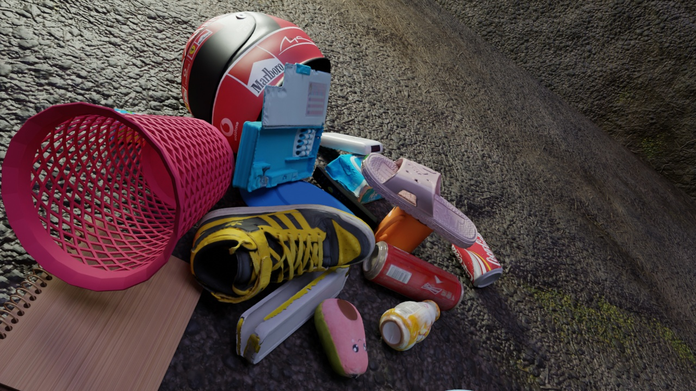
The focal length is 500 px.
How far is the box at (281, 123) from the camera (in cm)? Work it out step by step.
Edge pixels: (298, 63), (268, 188)
Real size across the line of sight ≈ 19.2 cm
Size in the image = √((298 - 268)² + (188 - 63)²) = 129 px
Depth = focal length · real size / size in the image = 500 · 19.2 / 129 = 74.4 cm
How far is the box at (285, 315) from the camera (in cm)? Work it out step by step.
Edge pixels: (239, 355), (344, 267)
Real size across the line of sight ≈ 18.2 cm
Size in the image = √((344 - 239)² + (355 - 267)²) = 137 px
Depth = focal length · real size / size in the image = 500 · 18.2 / 137 = 66.4 cm
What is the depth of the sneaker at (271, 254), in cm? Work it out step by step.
Edge pixels: (194, 278), (364, 222)
Real size across the line of sight ≈ 22.4 cm
Size in the image = √((364 - 194)² + (278 - 222)²) = 179 px
Depth = focal length · real size / size in the image = 500 · 22.4 / 179 = 62.6 cm
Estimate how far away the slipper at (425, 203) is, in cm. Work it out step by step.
Edge pixels: (364, 159), (477, 234)
Real size across the line of sight ≈ 22.8 cm
Size in the image = √((477 - 364)² + (234 - 159)²) = 136 px
Depth = focal length · real size / size in the image = 500 · 22.8 / 136 = 83.8 cm
